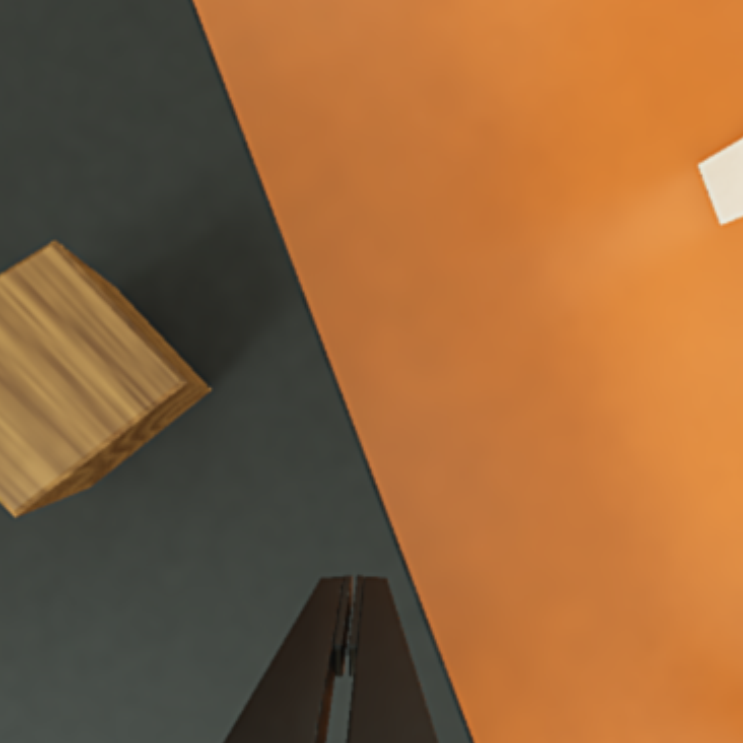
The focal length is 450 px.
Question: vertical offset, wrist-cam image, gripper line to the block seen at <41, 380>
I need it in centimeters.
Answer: Up: 3.6 centimeters.

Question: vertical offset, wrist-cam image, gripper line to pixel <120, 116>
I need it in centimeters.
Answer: Up: 11.0 centimeters.

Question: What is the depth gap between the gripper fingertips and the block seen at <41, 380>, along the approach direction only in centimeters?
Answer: 3.0 centimeters.

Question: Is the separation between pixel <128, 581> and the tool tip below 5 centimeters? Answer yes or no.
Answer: No.

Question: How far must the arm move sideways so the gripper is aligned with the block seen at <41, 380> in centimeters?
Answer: Left: 7.8 centimeters.

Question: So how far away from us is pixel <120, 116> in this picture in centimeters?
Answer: 16.7 centimeters.

